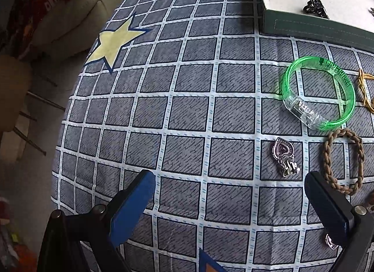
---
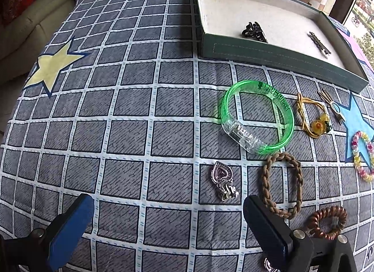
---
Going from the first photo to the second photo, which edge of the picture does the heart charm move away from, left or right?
right
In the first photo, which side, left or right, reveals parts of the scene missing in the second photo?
left
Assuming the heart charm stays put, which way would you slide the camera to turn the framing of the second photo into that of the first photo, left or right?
left
